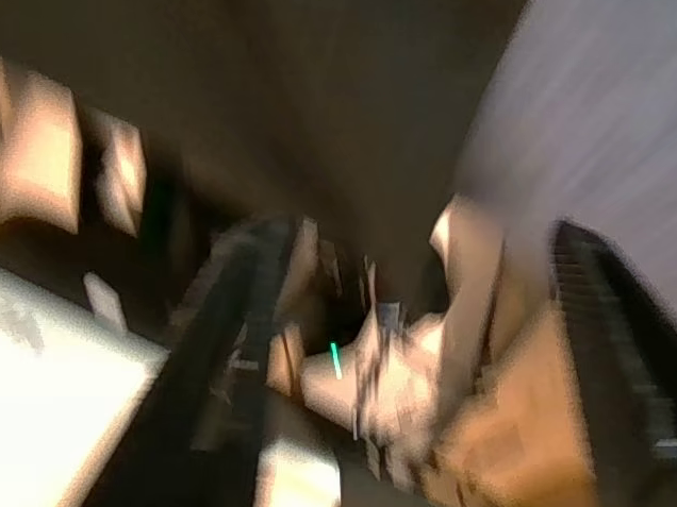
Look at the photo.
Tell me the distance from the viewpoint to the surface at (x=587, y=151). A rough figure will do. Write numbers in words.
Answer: One hundred fifty millimetres
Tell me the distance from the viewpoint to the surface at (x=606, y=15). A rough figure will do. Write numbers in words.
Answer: One hundred twenty-nine millimetres
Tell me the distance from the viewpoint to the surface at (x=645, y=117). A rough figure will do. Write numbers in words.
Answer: One hundred thirty-nine millimetres
